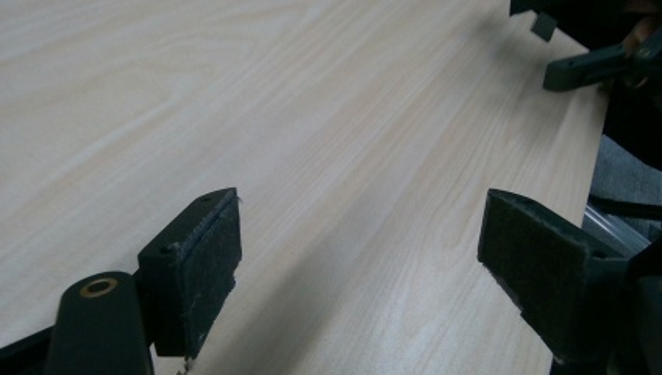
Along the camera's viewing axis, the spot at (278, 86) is 0.199 m out.
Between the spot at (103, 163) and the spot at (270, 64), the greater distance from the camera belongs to the spot at (270, 64).
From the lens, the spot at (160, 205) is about 0.145 m away.
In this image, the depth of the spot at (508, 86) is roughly 0.274 m.
